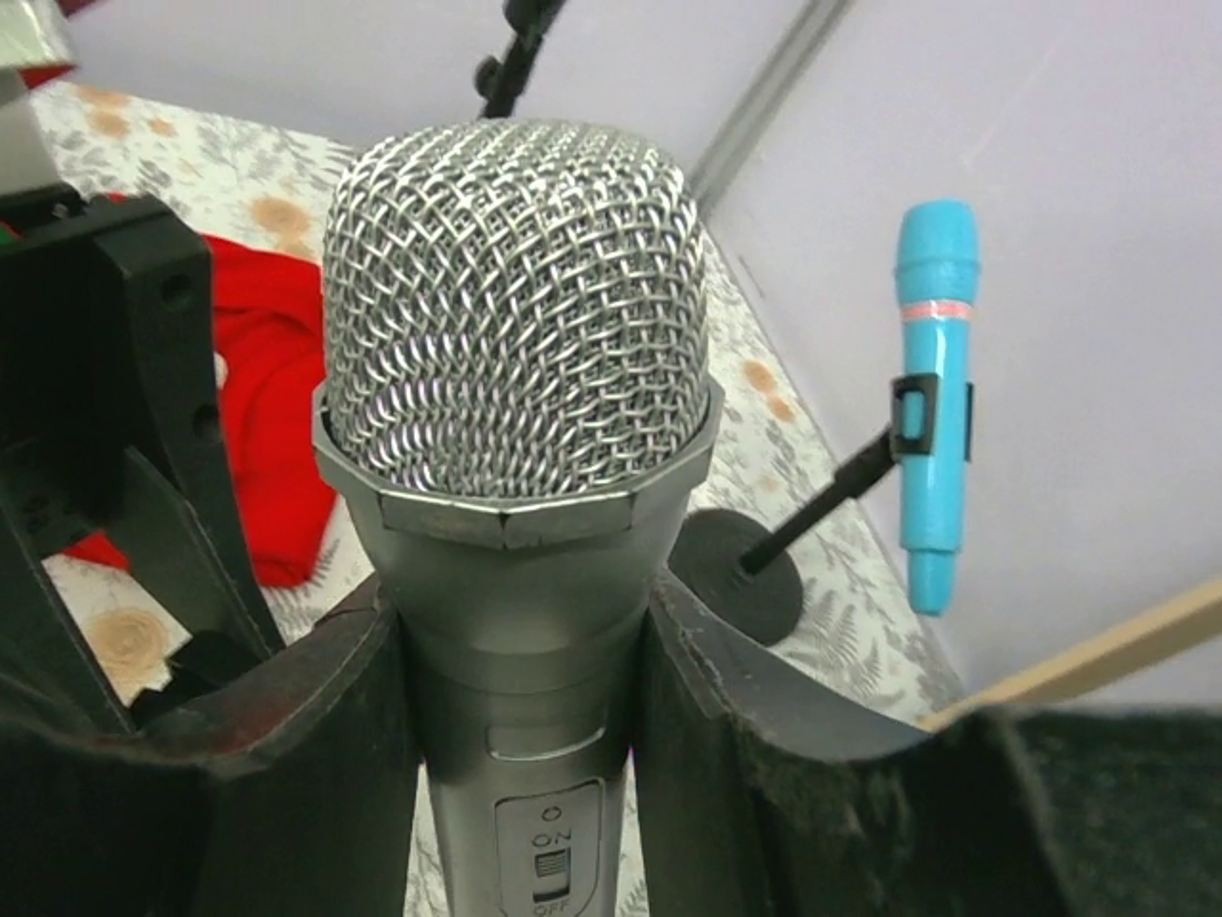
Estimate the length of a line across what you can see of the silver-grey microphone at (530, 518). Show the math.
Actual span ≈ 3.9 cm
Edges: (354, 518), (680, 518)
Span in pixels = 680 - 354 = 326 px
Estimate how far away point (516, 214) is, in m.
0.08
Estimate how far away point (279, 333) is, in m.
0.54
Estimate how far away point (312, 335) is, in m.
0.55
